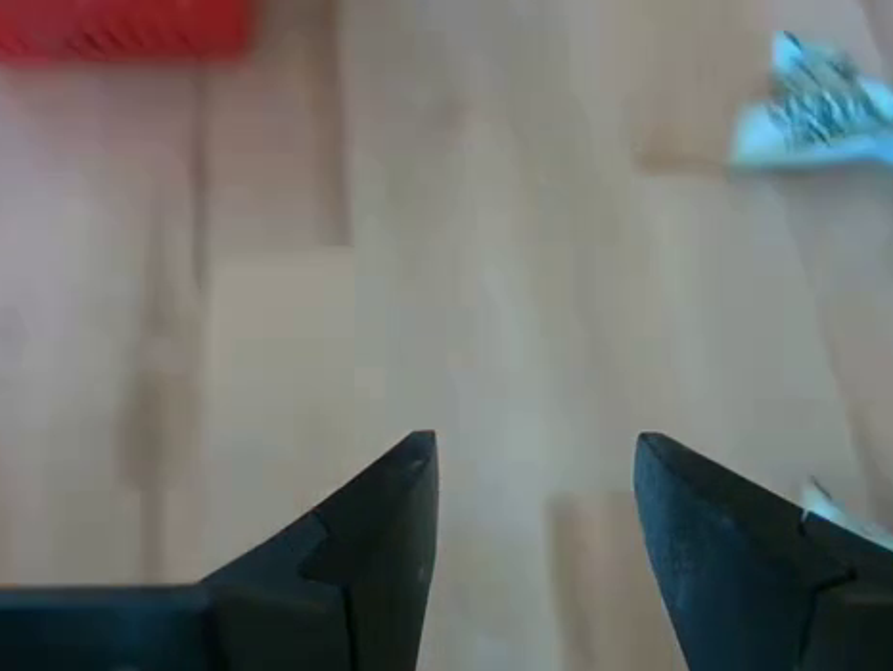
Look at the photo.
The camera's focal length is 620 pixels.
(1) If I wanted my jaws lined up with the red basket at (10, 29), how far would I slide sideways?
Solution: It's 15 cm to the left.
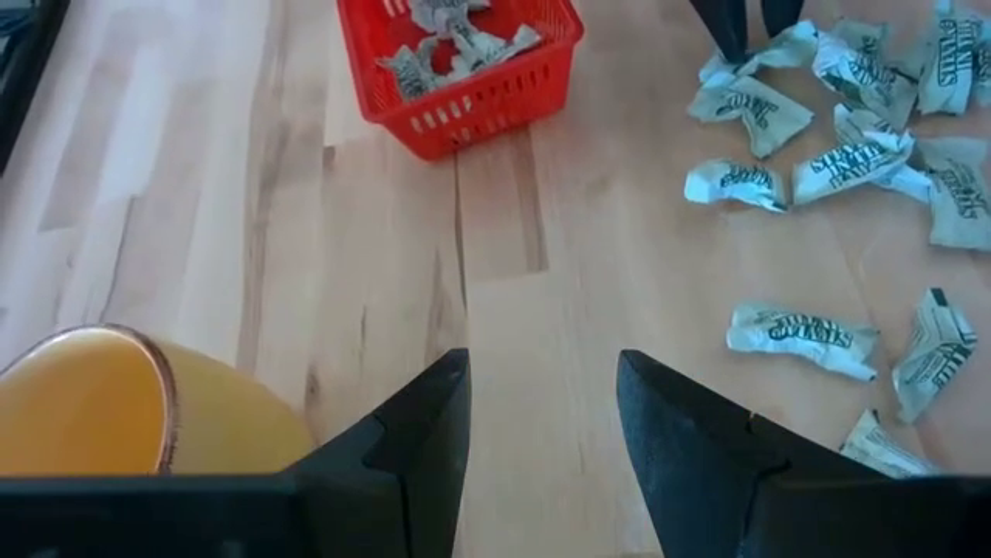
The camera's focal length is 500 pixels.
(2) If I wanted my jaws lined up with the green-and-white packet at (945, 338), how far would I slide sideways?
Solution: It's 16 cm to the right.
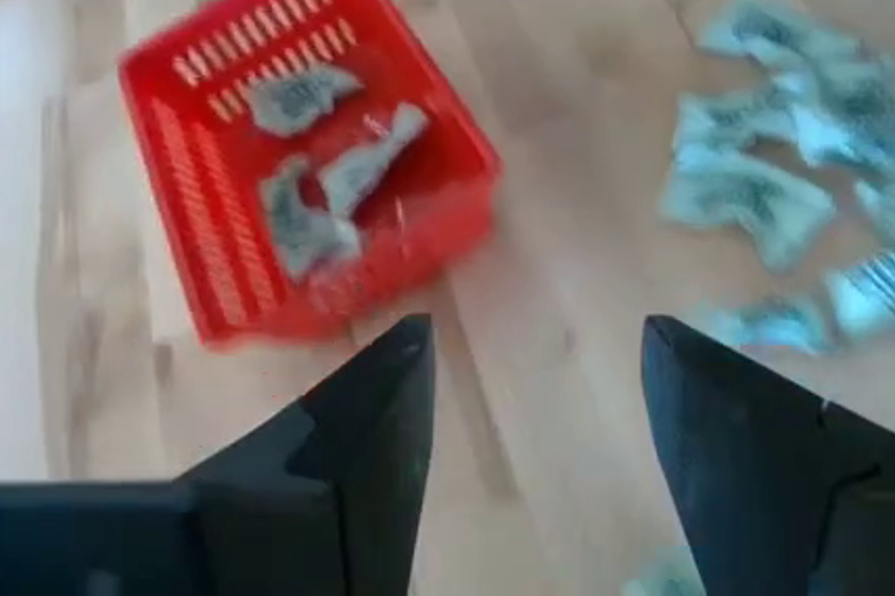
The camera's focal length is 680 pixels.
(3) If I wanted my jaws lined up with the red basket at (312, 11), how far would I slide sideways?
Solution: It's 9 cm to the left.
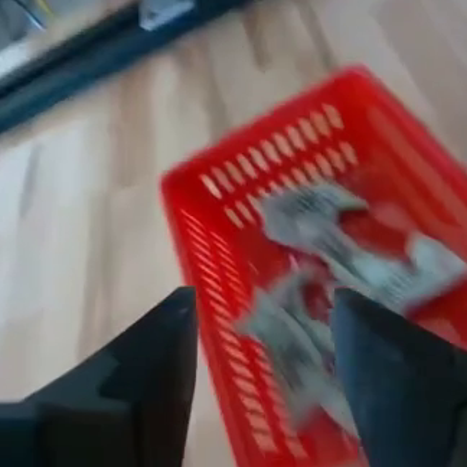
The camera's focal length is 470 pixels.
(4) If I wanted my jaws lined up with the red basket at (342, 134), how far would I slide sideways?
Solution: It's 5 cm to the right.
